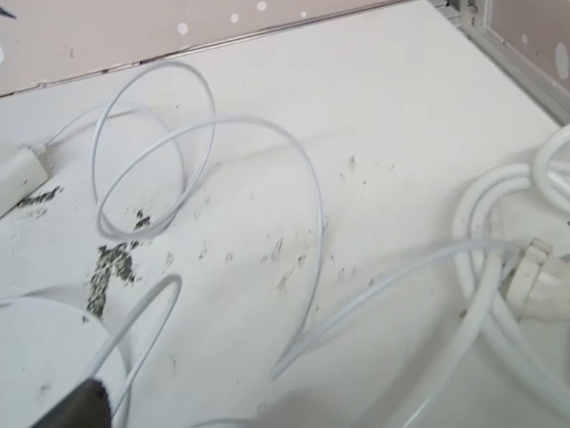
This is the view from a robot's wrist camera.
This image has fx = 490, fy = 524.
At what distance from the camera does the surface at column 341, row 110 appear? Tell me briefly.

13.6 inches from the camera.

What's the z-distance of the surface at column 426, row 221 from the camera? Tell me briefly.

Somewhere near 10.5 inches.

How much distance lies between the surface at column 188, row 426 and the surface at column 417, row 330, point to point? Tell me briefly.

About 4.0 inches apart.

